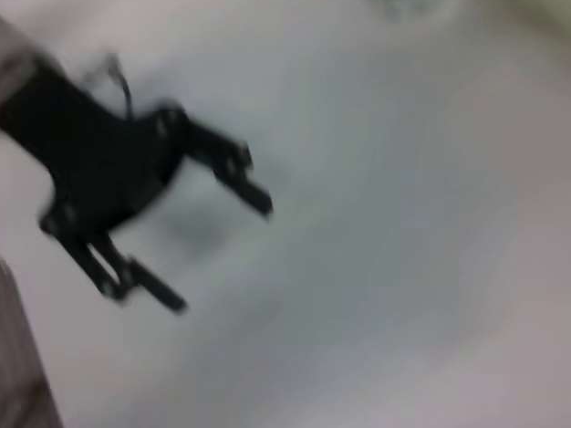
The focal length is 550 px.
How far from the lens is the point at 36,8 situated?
1.820ft

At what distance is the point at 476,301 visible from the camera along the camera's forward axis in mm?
300

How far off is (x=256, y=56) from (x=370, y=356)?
24.7 centimetres

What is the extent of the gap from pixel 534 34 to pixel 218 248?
24.8 centimetres

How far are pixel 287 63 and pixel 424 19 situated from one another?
0.10 m

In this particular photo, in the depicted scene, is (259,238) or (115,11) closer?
(259,238)

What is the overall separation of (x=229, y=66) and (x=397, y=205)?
185 mm

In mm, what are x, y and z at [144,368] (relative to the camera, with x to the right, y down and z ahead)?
(-88, 96, 347)

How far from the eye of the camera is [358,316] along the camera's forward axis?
1.040 ft

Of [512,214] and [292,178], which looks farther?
[292,178]

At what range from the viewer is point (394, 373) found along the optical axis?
29.8cm

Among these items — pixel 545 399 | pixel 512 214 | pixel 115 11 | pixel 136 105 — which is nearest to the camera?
pixel 545 399

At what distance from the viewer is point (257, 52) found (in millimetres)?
432

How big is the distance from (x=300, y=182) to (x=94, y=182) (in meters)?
0.14

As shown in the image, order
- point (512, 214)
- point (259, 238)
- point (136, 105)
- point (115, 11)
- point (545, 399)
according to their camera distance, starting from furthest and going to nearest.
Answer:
point (115, 11) > point (136, 105) > point (259, 238) > point (512, 214) > point (545, 399)

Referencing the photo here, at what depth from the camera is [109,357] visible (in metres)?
0.36

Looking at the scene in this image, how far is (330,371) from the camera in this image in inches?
12.16

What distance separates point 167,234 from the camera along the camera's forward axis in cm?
38.5

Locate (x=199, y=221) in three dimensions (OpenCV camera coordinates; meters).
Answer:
(-0.059, 0.005, 0.381)

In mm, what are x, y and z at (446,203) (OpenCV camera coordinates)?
(96, -6, 329)

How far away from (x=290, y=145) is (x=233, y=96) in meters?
0.07

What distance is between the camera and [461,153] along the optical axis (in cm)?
34.0

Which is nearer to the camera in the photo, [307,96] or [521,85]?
[521,85]
